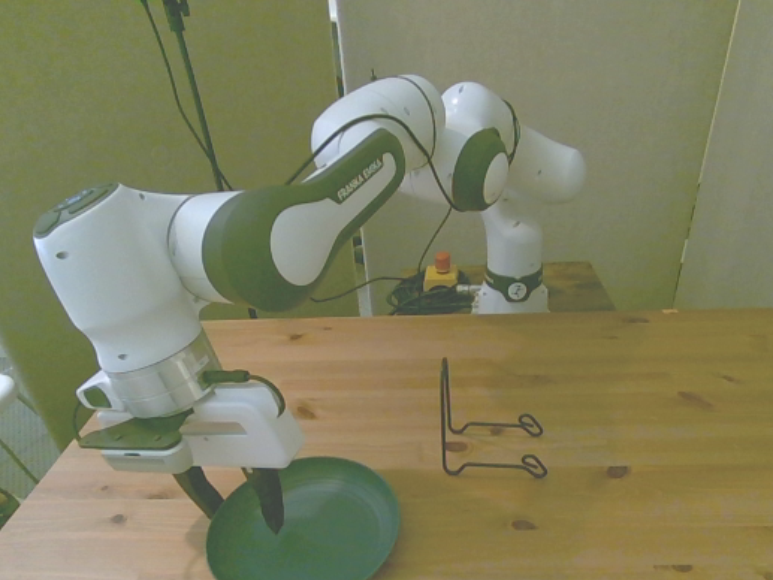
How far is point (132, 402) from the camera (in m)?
0.483
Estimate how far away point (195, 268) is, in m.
0.470
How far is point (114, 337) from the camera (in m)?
0.451
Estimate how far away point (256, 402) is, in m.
0.487
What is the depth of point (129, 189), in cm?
45.0
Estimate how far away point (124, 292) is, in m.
0.436
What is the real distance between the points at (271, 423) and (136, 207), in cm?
20.0
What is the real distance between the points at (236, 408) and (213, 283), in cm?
10.5
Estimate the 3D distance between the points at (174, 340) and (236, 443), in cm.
10.5
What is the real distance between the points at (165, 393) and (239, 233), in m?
0.151
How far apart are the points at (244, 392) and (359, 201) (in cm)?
20.0
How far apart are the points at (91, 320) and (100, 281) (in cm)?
3.4
